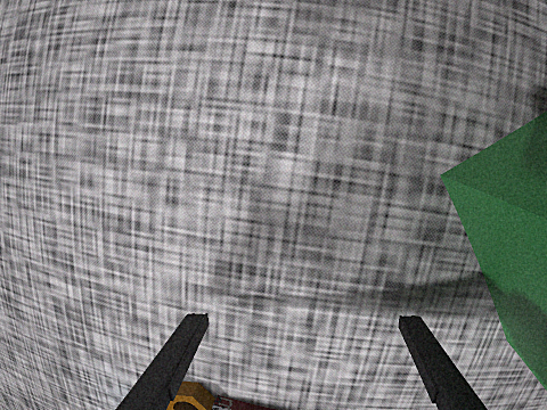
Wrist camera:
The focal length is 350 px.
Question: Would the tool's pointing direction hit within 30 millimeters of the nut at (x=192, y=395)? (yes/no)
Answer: no

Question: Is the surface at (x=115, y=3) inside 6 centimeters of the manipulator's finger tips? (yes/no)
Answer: no

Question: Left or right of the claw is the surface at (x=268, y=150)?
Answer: left

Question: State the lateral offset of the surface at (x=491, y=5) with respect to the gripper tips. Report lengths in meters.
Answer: 0.068 meters right

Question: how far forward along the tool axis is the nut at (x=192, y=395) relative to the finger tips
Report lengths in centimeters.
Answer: 0.6 centimeters

